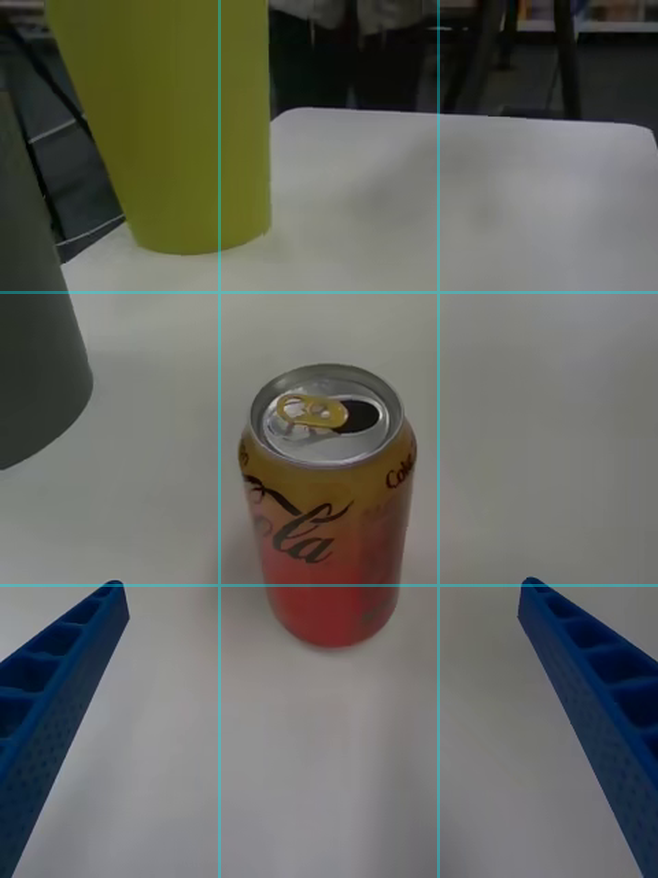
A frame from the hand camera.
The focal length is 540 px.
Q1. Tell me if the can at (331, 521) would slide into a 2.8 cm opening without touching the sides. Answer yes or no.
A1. no

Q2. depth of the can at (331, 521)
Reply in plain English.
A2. The can at (331, 521) lies at roughly 18.5 cm from the camera.

